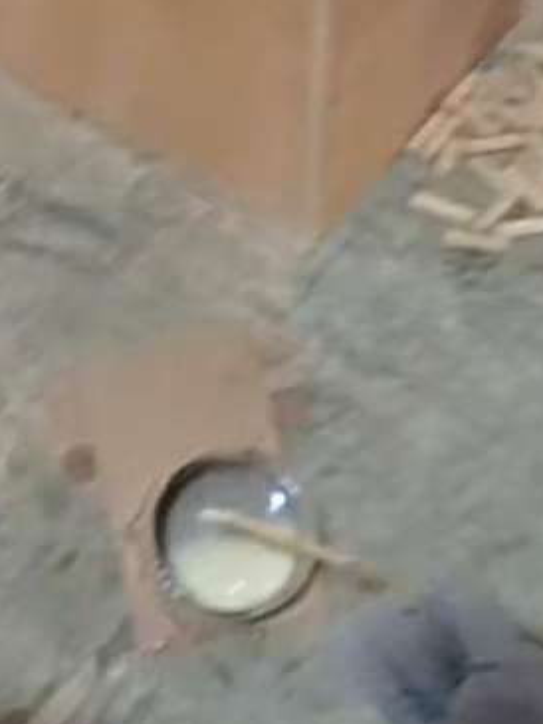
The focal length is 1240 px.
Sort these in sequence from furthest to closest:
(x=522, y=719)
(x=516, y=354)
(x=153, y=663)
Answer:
(x=516, y=354)
(x=153, y=663)
(x=522, y=719)

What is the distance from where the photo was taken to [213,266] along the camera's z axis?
799 mm

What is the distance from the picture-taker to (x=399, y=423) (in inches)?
28.70

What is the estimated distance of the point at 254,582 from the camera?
62.5 cm

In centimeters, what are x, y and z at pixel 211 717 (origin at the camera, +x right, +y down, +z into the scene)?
(-3.1, 17.4, 63.2)

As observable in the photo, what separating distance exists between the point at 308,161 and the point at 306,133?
0.076 feet

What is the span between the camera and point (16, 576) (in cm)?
66.9

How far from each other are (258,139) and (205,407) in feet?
0.57

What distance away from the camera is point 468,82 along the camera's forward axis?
2.882 feet

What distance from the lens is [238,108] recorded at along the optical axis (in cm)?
74.9

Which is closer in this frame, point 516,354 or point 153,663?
point 153,663

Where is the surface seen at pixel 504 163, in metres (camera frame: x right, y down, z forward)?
(0.151, -0.130, 0.825)

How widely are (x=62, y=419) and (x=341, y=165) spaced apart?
0.23 meters

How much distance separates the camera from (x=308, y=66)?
67.8 cm

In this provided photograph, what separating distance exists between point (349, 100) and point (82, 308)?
0.693ft

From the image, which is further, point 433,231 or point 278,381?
point 433,231

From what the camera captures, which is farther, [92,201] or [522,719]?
[92,201]

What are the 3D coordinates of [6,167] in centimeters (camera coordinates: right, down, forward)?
(-18.4, -13.5, 84.2)

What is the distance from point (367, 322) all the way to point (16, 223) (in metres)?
0.24

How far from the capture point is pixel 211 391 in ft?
2.27

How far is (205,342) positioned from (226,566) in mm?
134

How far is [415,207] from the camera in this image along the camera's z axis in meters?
0.81

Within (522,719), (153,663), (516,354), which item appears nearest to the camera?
(522,719)
